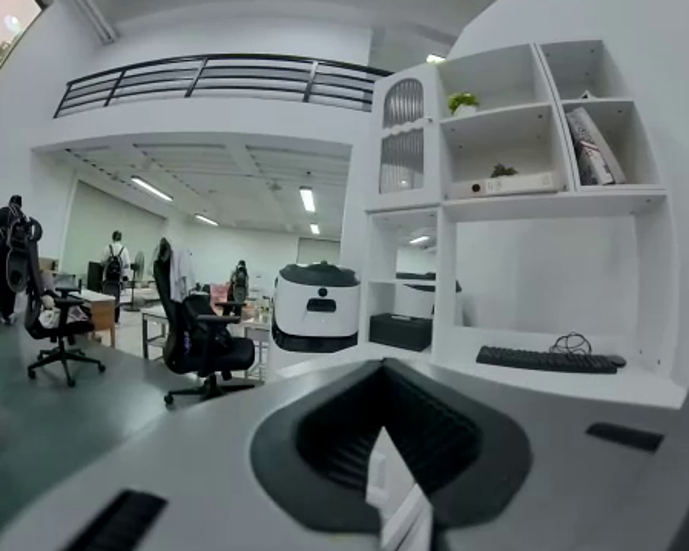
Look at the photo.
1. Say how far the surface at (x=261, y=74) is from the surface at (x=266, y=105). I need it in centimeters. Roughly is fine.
73 centimeters
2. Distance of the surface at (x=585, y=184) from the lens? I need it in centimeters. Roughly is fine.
41 centimeters
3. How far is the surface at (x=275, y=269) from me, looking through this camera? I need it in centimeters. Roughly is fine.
537 centimeters
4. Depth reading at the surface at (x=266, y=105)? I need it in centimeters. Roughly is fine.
214 centimeters
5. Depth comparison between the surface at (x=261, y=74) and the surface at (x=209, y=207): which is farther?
the surface at (x=209, y=207)
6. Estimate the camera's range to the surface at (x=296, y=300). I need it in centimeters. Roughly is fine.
132 centimeters
